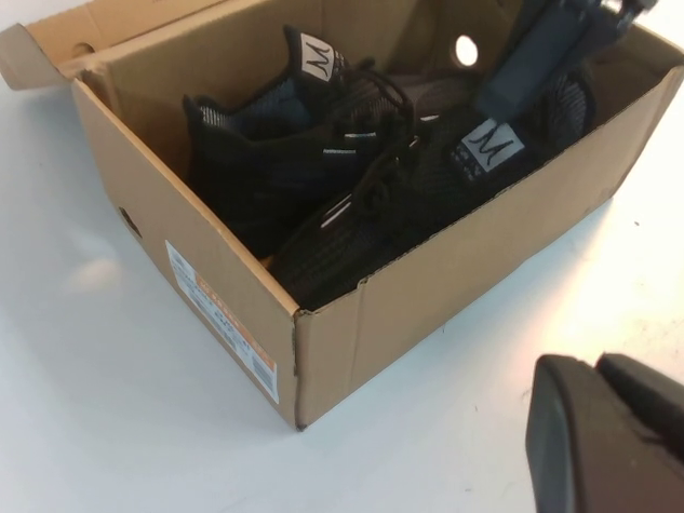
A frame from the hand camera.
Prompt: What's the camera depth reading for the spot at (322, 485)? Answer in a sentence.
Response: Looking through the camera, the spot at (322, 485) is about 36.4 cm away.

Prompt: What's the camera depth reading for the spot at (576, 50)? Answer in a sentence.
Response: Looking through the camera, the spot at (576, 50) is about 31.7 cm away.

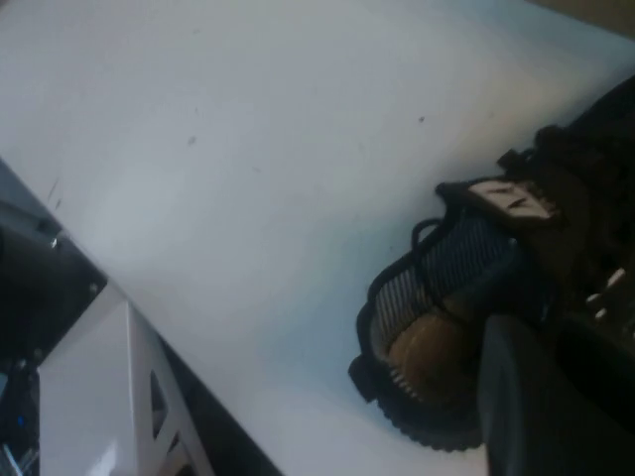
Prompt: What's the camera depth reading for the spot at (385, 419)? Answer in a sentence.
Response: Looking through the camera, the spot at (385, 419) is about 34.9 cm away.

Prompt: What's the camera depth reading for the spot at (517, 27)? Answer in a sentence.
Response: Looking through the camera, the spot at (517, 27) is about 40.2 cm away.

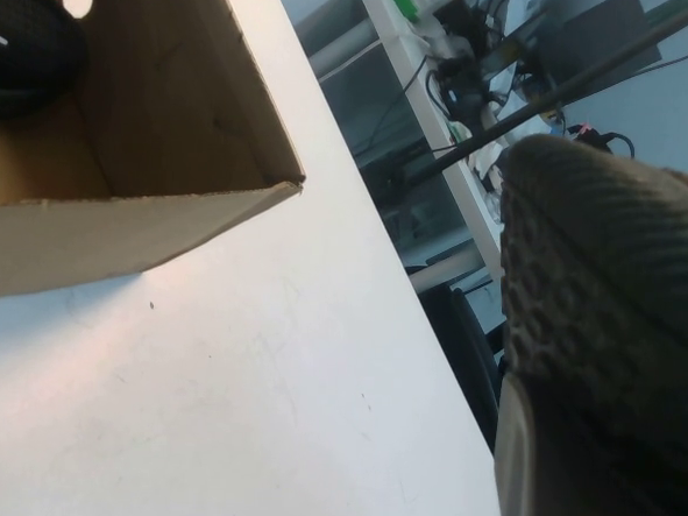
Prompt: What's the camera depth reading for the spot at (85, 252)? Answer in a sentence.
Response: Looking through the camera, the spot at (85, 252) is about 31.4 cm away.

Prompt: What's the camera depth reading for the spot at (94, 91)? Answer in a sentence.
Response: Looking through the camera, the spot at (94, 91) is about 43.9 cm away.

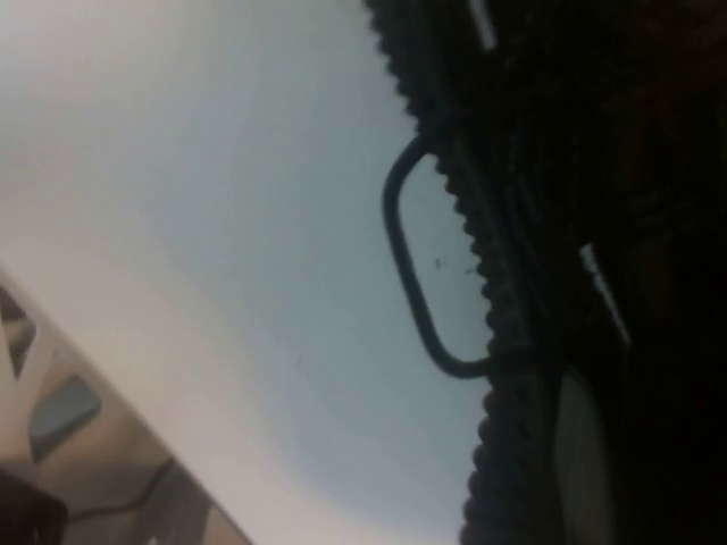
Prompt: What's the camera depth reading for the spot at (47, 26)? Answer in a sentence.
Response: Looking through the camera, the spot at (47, 26) is about 24.4 cm away.

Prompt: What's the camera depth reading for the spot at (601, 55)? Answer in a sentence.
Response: Looking through the camera, the spot at (601, 55) is about 19.4 cm away.

